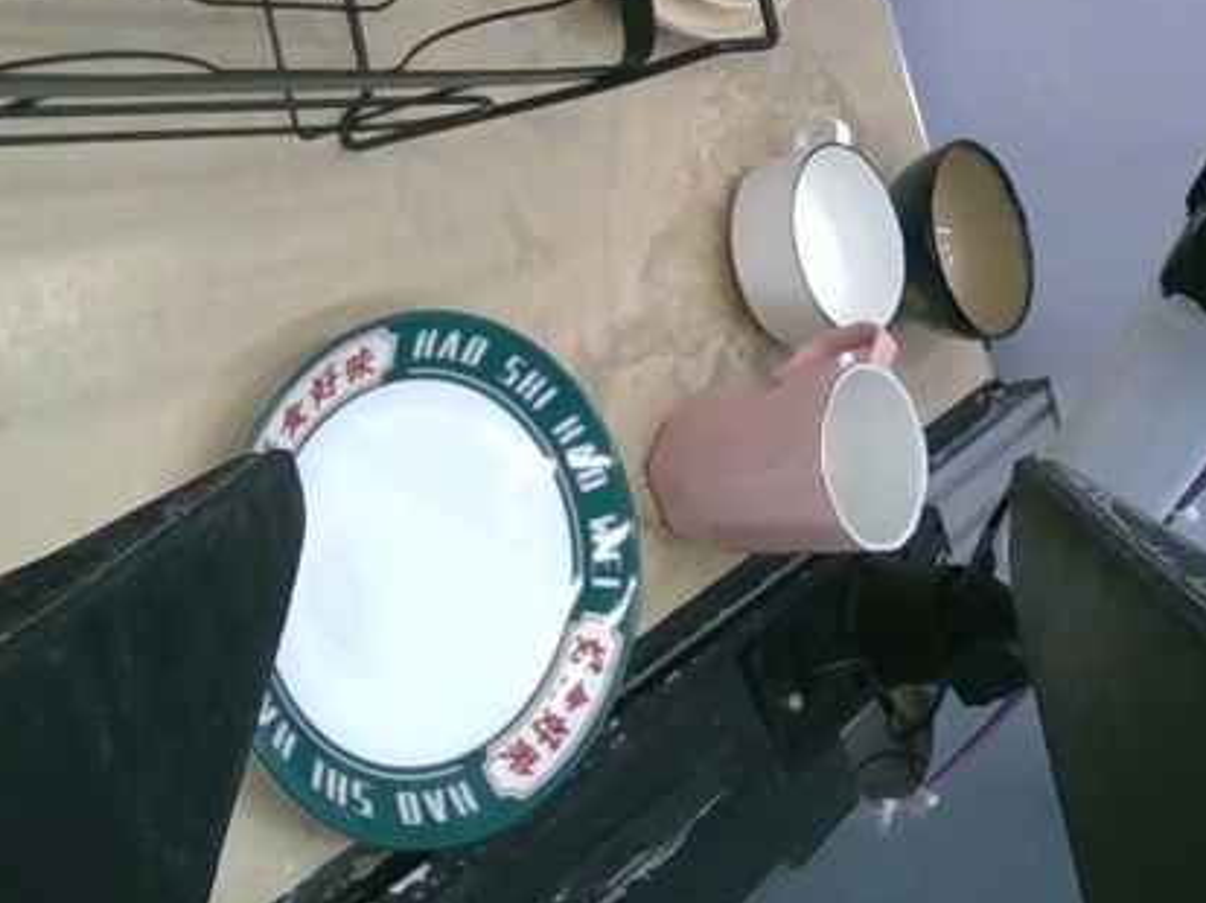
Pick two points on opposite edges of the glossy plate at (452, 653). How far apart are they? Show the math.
Actual size ≈ 19.9 cm
Edge pixels: (440, 312), (450, 845)
Apparent size = sqrt((450 - 440)^2 + (845 - 312)^2) = 533 px
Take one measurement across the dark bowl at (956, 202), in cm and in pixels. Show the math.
Actual size ≈ 12.0 cm
Edge pixels: (954, 141), (974, 338)
Apparent size = sqrt((974 - 954)^2 + (338 - 141)^2) = 198 px
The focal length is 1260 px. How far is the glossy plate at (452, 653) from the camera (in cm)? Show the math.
Depth = focal length * actual size / apparent size = 1260 * 19.9 / 533 = 47.0 cm
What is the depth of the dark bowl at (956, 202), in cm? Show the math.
Depth = focal length * actual size / apparent size = 1260 * 12.0 / 198 = 76.4 cm
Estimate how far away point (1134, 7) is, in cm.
81.9
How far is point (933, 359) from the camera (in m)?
0.826
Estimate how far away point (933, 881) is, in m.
0.702
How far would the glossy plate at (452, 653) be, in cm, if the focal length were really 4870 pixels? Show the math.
Depth = focal length * actual size / apparent size = 4870 * 19.9 / 533 = 181.8 cm
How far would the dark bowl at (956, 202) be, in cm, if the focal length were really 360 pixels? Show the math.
Depth = focal length * actual size / apparent size = 360 * 12.0 / 198 = 21.8 cm
